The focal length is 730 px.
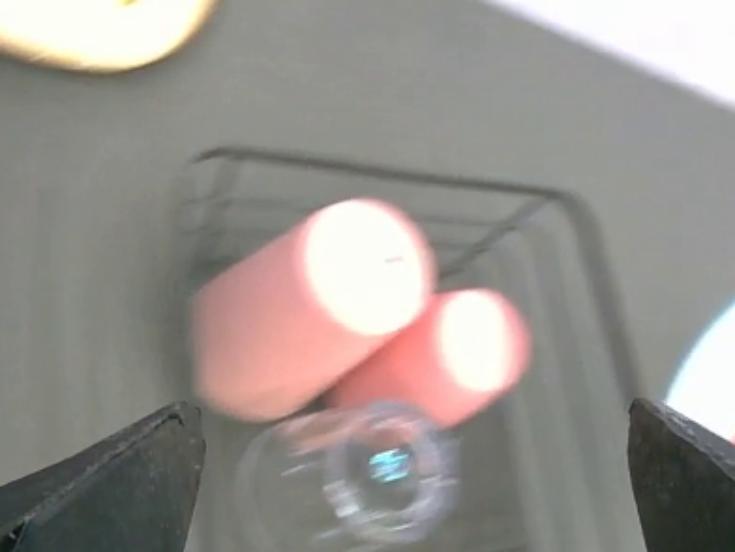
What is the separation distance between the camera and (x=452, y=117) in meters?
0.590

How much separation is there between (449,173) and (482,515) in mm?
255

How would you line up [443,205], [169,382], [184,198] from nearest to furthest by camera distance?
[169,382] → [184,198] → [443,205]

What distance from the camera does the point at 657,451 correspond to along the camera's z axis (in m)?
0.126

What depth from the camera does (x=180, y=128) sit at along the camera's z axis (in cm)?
47.3

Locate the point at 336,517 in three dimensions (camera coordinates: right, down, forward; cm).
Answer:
(-1.4, 10.7, 32.0)

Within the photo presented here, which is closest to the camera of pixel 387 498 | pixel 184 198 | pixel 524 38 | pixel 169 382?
pixel 387 498

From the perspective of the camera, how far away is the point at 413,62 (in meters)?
0.590

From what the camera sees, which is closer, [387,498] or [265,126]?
[387,498]

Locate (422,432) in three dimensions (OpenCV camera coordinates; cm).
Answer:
(2.7, 7.5, 34.8)

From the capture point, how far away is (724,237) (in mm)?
711

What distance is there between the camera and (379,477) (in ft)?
1.080

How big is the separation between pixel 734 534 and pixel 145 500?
0.294 feet

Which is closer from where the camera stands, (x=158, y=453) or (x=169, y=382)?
(x=158, y=453)

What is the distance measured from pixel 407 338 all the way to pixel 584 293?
271 mm

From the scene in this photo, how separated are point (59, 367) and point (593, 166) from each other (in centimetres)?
47.2

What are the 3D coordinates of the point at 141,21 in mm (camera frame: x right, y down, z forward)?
(-139, -157, 470)

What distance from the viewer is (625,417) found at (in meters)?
0.564

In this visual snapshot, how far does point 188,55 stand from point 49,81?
91 mm

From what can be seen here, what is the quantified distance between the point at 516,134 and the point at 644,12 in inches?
7.56

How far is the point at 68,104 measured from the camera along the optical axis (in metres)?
0.444

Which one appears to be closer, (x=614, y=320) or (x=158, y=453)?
(x=158, y=453)

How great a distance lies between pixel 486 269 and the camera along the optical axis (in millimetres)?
550
